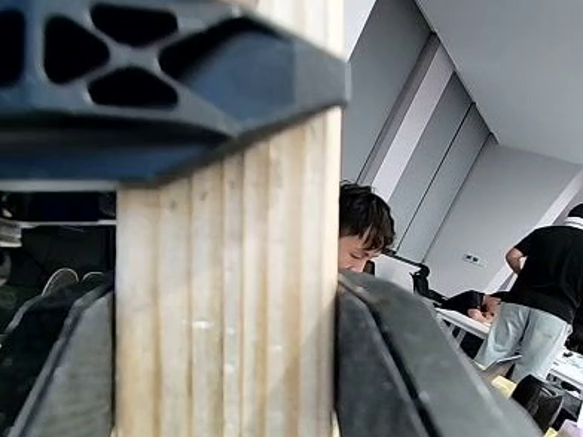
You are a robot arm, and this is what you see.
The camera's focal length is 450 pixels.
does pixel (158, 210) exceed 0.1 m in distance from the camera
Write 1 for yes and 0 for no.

0

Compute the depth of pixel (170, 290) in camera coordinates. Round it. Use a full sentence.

Measured from the camera, pixel (170, 290) is 0.08 m away.

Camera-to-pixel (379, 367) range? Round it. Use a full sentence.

The camera is separated from pixel (379, 367) by 0.07 m.

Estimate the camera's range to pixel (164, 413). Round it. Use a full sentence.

Along the camera's viewing axis, pixel (164, 413) is 0.08 m out.

